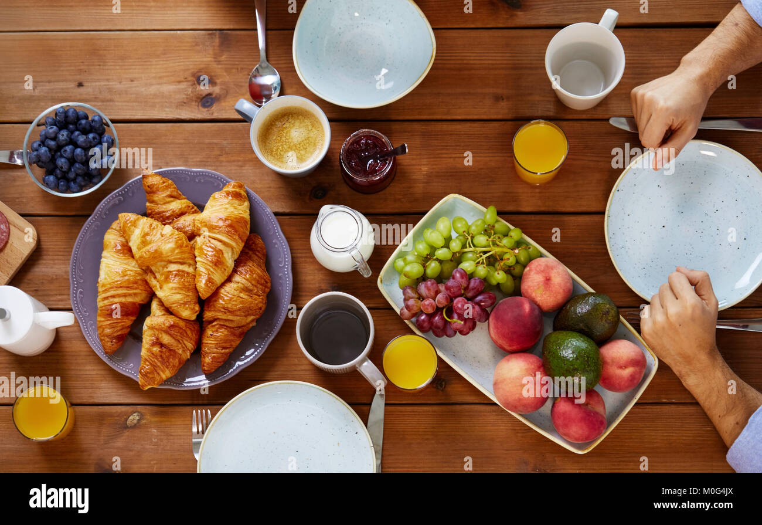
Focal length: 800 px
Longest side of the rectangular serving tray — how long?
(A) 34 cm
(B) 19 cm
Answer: A
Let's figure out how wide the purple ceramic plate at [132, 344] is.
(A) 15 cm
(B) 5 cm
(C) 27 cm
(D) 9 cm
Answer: C
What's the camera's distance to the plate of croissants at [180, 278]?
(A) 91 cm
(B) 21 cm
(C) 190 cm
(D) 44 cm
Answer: A
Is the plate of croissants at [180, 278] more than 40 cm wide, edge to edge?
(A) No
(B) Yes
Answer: A
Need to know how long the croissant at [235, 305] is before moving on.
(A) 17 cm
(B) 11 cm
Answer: A
